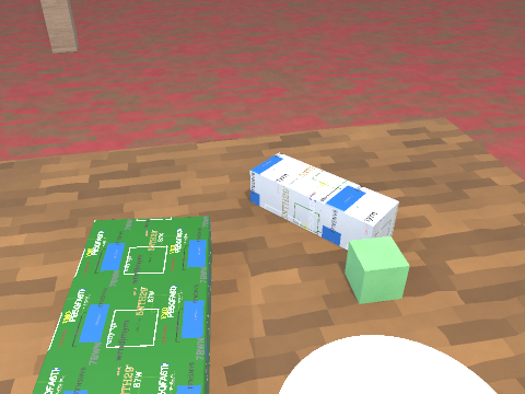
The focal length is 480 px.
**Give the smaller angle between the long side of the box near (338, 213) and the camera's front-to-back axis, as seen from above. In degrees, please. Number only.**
51

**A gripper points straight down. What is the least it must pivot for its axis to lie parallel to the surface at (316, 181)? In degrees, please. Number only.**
90

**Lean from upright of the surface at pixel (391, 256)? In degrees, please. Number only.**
90

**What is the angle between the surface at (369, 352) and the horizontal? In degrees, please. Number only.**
46

